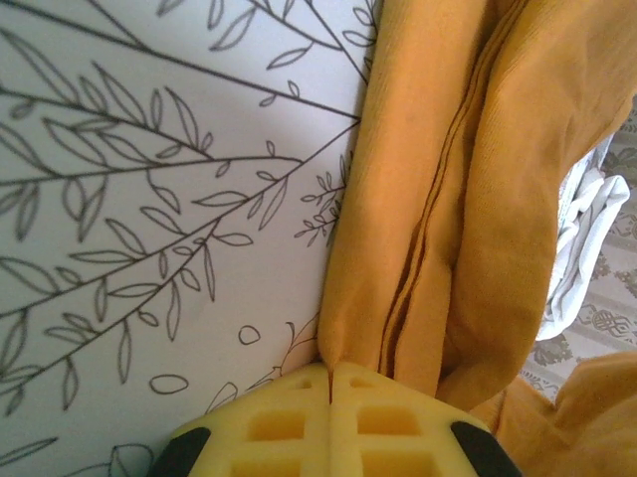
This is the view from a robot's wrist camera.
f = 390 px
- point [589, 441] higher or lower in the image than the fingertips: Lower.
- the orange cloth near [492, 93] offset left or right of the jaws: 0.04m to the right.
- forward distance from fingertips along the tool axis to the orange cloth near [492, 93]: 0.02m.
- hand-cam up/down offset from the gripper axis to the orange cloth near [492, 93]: 0.06m up.
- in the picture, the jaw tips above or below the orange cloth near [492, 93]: Below.
